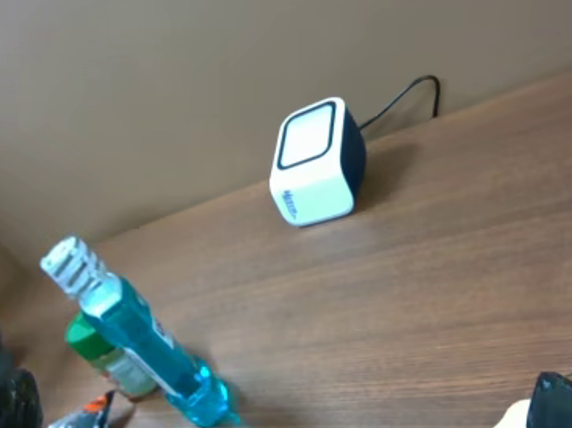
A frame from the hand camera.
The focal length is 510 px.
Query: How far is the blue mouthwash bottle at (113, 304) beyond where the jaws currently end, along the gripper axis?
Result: 8.1 in
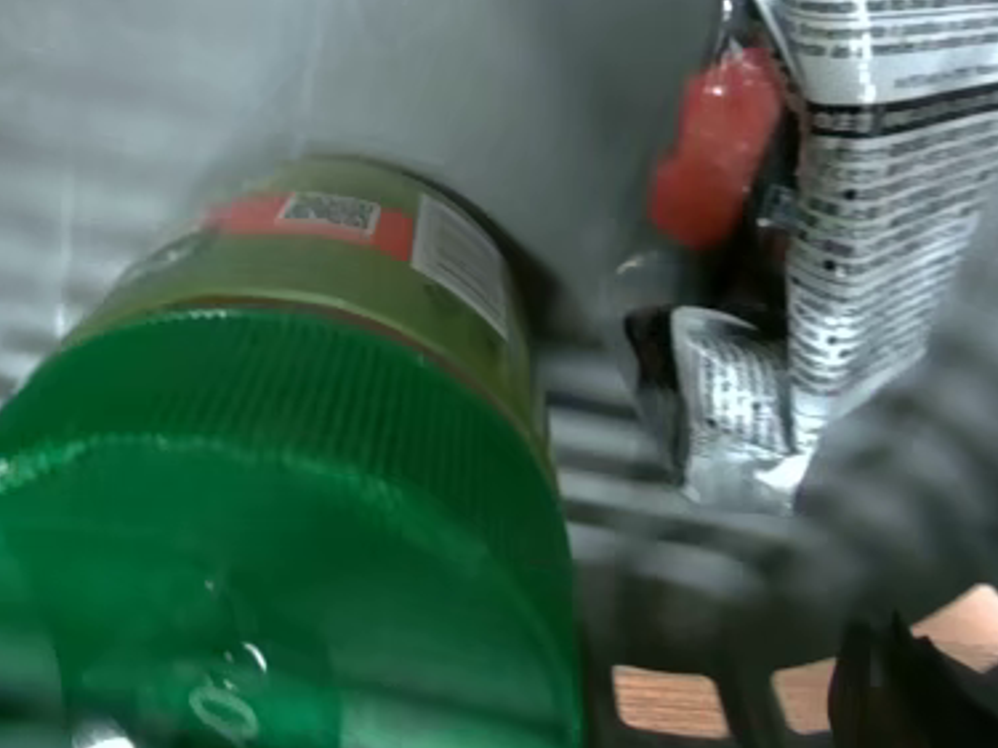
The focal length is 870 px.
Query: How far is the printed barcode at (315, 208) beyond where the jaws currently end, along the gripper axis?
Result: 1.2 in
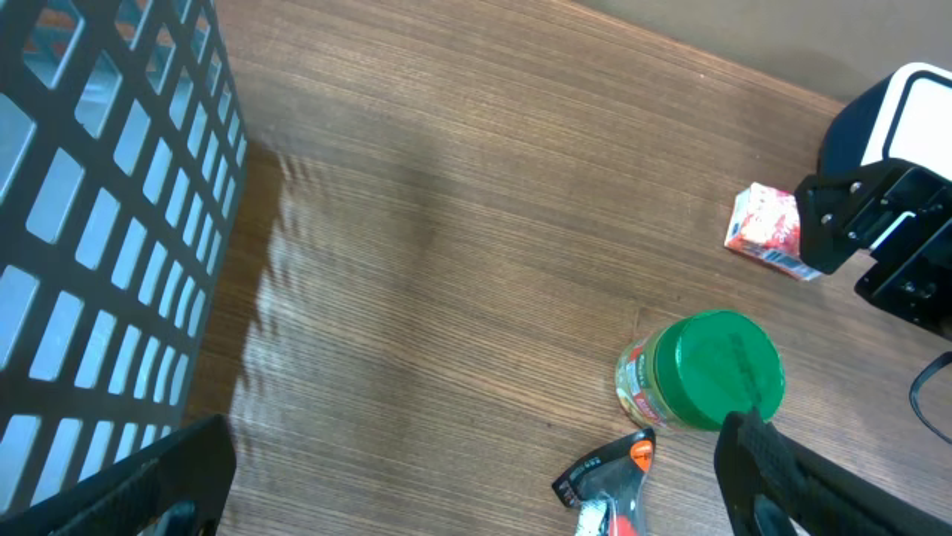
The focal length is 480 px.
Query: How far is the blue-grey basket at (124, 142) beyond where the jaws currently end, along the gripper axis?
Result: 4.0 in
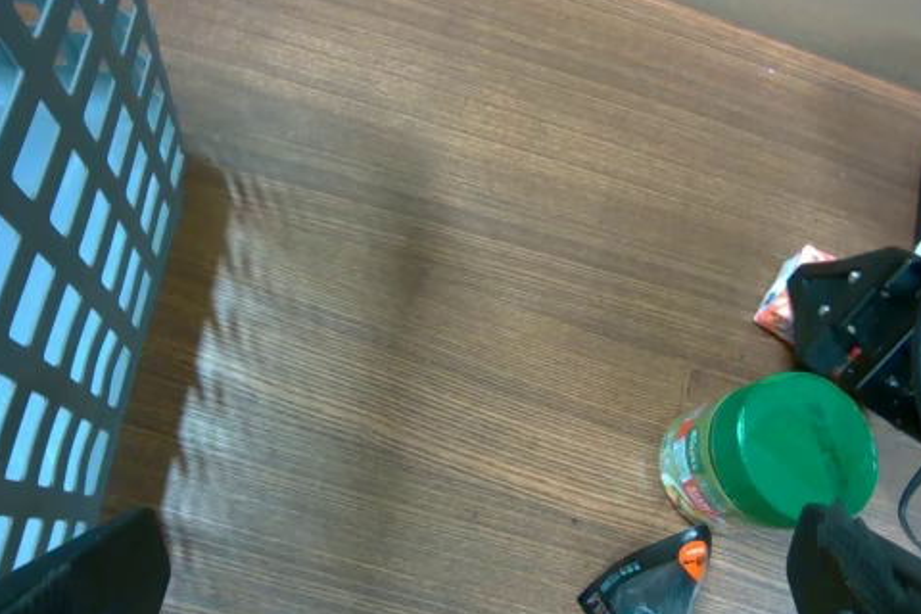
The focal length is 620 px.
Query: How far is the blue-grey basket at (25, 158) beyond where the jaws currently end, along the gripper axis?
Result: 4.0 in
